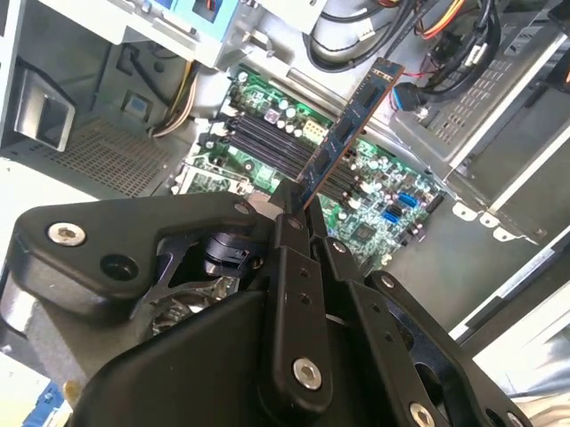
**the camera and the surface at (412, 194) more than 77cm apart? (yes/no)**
no

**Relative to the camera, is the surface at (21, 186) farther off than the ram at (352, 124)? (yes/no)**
yes

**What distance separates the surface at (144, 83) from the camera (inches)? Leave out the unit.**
12.9

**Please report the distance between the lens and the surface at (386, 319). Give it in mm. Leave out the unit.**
87

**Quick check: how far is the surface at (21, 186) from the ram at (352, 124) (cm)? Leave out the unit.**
20.2

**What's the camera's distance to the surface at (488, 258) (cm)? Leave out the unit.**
28.7

